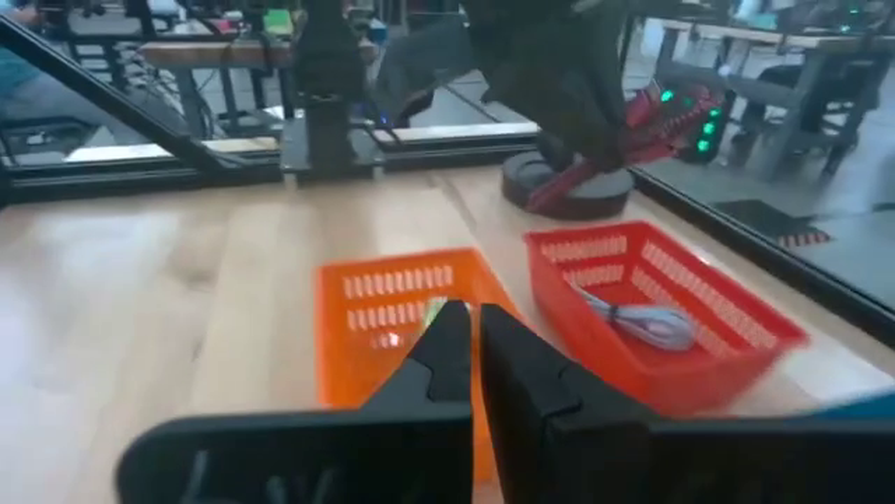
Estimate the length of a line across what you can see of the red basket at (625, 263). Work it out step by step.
Physical span: about 16.9 cm
Edges: (529, 234), (749, 385)
Span in pixels = sqrt((749 - 529)^2 + (385 - 234)^2) = 267 px
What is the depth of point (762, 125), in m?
3.112
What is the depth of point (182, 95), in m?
1.651
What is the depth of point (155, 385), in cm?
28.2
